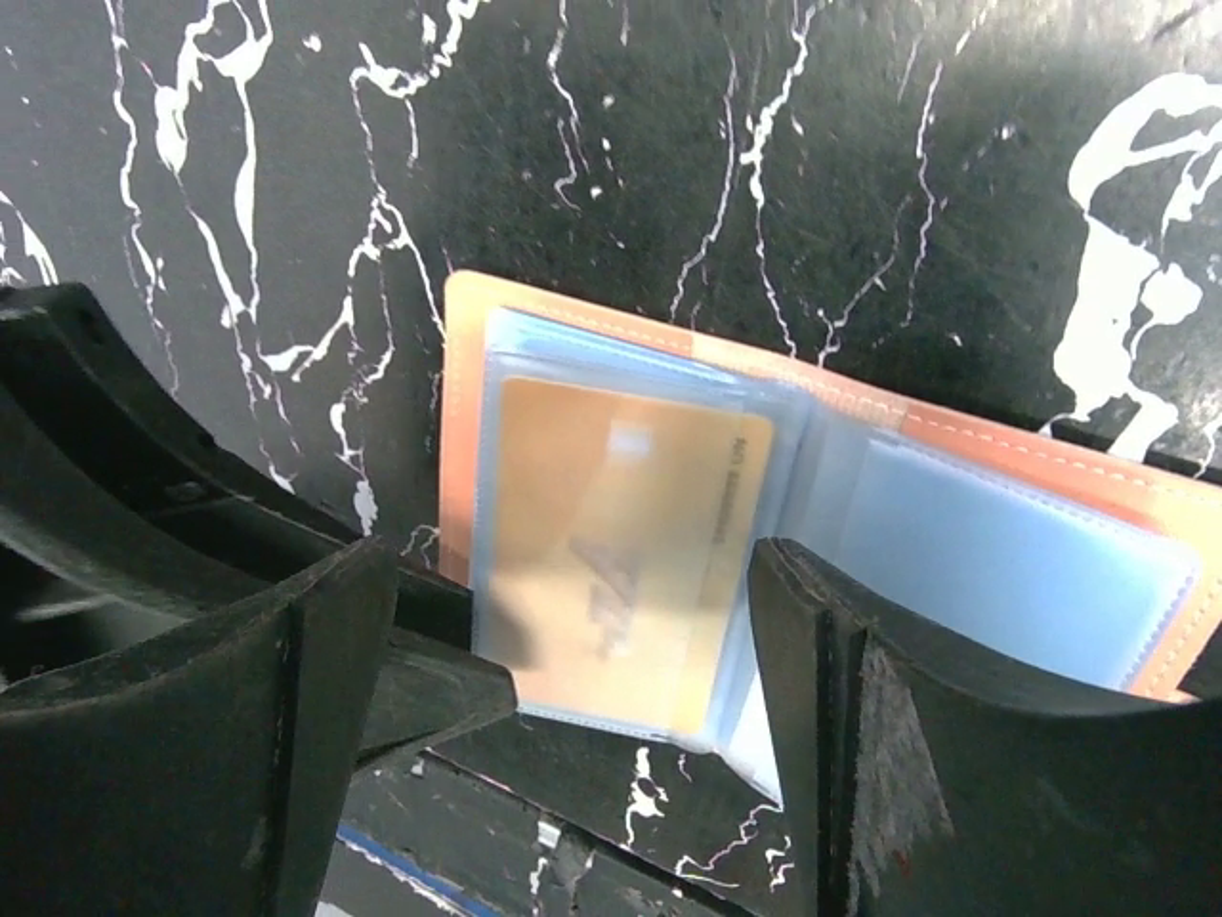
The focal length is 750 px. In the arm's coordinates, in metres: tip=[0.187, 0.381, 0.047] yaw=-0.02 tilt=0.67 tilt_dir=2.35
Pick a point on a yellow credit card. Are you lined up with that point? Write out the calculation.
Yellow credit card: pixel (621, 520)
Where the gripper would land if lowered straight down: (617, 509)
Error right in the image ≈ 0.001 m
Error up in the image ≈ -0.003 m
Image right, in the arm's axes = (cos(yaw), sin(yaw)) = (cos(-0.02), sin(-0.02)) = (1.000, -0.020)
Image up, in the arm's axes = (-sin(yaw), cos(yaw)) = (0.020, 1.000)
Move = error right · image right + error up · image up = 0.001 · (1.000, -0.020) + (-0.003) · (0.020, 1.000) = (0.001, -0.003) m
Goal = tip + move = (0.187, 0.381) + (0.001, -0.003) = (0.188, 0.378) m
Distance to move = √(0.001² + (-0.003)²) = 0.003 m
Lined up (within 0.02 m)? 0.003 < 0.02, so yes
